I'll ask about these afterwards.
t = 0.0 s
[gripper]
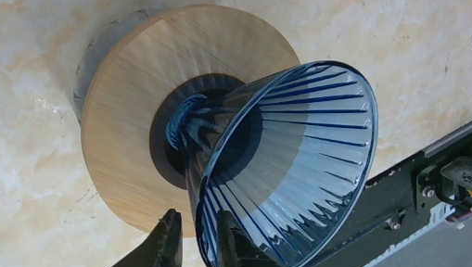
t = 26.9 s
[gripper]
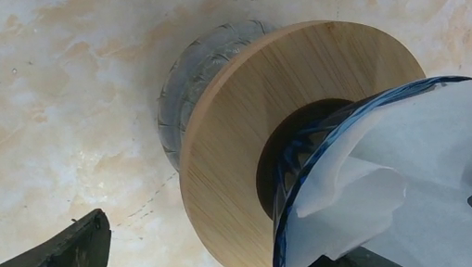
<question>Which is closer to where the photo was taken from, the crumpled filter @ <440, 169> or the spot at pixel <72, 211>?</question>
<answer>the crumpled filter @ <440, 169></answer>
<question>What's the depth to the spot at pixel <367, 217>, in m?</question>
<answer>0.110 m</answer>
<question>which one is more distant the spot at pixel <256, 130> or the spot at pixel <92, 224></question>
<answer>the spot at pixel <256, 130></answer>
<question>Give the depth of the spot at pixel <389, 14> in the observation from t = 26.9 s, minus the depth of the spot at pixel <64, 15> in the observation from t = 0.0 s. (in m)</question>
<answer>0.056 m</answer>
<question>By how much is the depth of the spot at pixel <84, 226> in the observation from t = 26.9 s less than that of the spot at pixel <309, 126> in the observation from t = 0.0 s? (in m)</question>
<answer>0.072 m</answer>
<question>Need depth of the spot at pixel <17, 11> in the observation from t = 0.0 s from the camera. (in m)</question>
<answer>0.232 m</answer>
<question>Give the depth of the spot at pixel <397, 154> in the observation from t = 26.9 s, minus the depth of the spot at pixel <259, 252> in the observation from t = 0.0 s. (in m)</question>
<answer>0.022 m</answer>
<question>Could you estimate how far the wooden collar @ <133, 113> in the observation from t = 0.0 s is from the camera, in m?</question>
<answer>0.175 m</answer>
